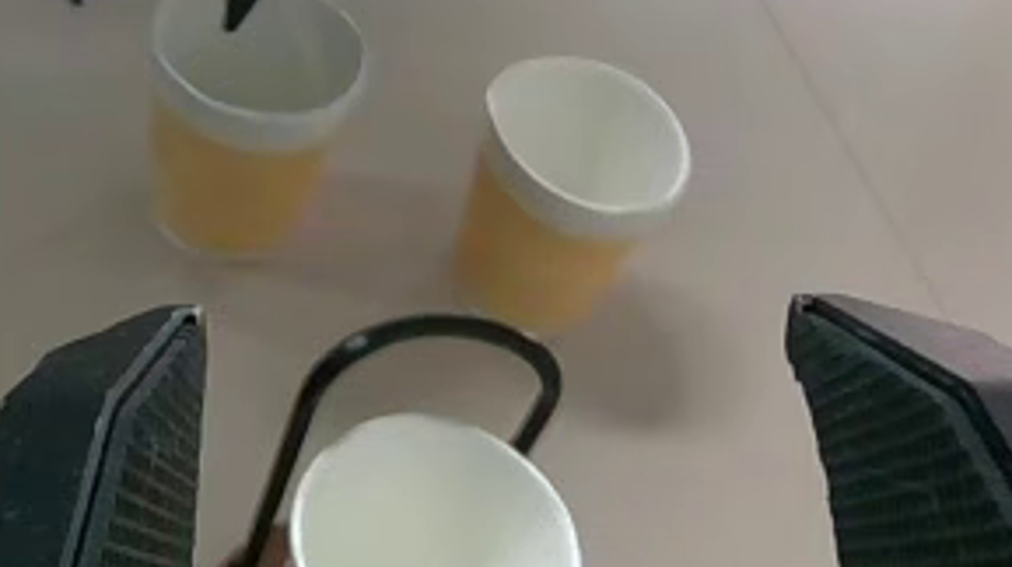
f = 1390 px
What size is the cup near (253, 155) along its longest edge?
88 millimetres
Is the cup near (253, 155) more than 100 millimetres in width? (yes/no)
no
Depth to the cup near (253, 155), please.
463 millimetres
